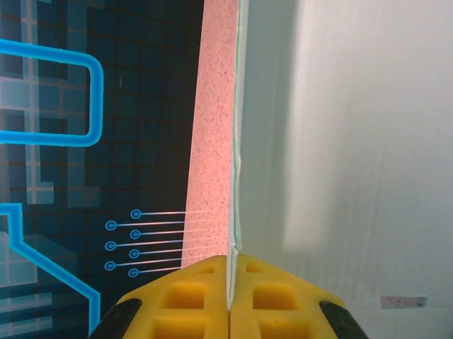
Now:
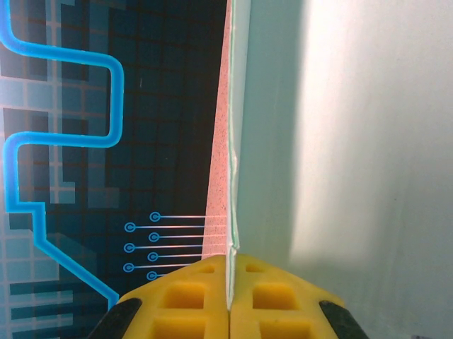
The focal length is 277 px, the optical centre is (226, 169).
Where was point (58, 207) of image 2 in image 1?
[35, 208]
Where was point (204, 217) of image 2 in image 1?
[184, 213]
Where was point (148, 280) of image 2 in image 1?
[130, 277]
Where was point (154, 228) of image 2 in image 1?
[135, 225]
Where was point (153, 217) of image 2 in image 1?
[134, 214]
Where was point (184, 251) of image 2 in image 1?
[165, 246]
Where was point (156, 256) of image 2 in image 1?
[138, 253]
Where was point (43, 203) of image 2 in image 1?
[20, 204]
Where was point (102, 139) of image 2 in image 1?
[82, 138]
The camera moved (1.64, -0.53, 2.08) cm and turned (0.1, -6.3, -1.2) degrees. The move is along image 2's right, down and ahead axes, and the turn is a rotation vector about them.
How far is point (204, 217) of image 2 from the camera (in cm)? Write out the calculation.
In image 1: (184, 213)
Lens distortion: small
Corrected for the turn = (184, 213) rotated by (-0.1, 6.3, 1.2) degrees = (214, 212)
Shift in x = 214 - 204 = 10 px
Pixels from centre = 214 - 226 = -12 px
Depth = (focal length * move right - pixels from centre * move ahead) / shift = (277 * 1.64 - (-12) * 2.08) / 10 = (454.28 - (-24.96)) / 10 = 479.24 / 10 = 47.9 cm
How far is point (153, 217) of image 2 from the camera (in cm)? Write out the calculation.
In image 1: (134, 214)
Lens distortion: small
Corrected for the turn = (134, 214) rotated by (-0.1, 6.3, 1.2) degrees = (166, 212)
Shift in x = 166 - 153 = 13 px
Pixels from centre = 166 - 226 = -60 px
Depth = (focal length * move right - pixels from centre * move ahead) / shift = (277 * 1.64 - (-60) * 2.08) / 13 = (454.28 - (-124.8)) / 13 = 579.08 / 13 = 44.5 cm
